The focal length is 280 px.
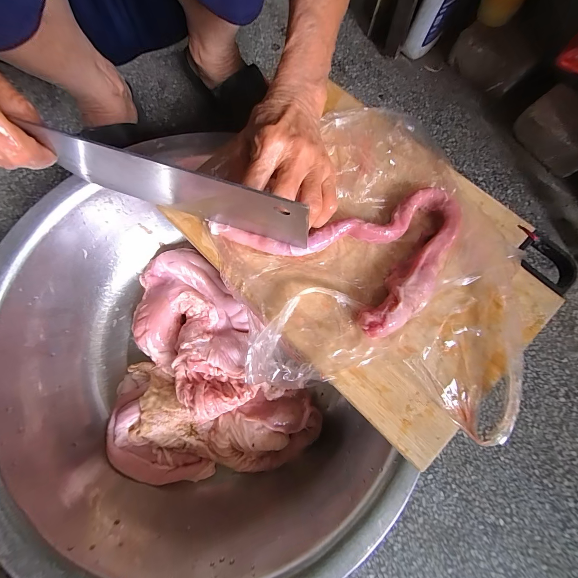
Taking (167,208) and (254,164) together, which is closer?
(254,164)

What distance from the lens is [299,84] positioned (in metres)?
0.239

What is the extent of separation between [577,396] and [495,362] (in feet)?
0.856

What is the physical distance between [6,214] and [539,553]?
835 millimetres

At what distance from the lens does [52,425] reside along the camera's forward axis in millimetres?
289

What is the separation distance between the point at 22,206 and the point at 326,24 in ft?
1.593

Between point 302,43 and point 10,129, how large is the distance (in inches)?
8.82

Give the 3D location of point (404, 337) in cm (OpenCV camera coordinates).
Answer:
(9.8, 4.1, 23.5)

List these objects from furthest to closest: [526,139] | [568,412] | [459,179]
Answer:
[526,139], [568,412], [459,179]

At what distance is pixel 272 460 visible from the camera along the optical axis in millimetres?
315

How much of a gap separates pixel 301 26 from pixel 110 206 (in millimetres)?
270

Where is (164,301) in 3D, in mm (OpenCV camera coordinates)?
(-154, 15, 342)

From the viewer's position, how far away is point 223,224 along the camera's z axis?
252mm

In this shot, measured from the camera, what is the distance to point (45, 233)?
0.289 m

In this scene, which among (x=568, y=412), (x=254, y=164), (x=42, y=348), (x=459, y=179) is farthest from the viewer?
(x=568, y=412)

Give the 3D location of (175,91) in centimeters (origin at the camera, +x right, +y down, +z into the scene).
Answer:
(-19.6, -34.2, 47.9)

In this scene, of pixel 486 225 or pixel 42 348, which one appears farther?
pixel 42 348

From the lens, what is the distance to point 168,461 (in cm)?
31.7

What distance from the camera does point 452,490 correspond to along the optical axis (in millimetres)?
333

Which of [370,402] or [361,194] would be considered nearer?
[370,402]

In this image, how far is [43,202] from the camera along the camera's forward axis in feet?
0.935

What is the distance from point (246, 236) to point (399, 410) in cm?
19.4

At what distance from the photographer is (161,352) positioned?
336mm
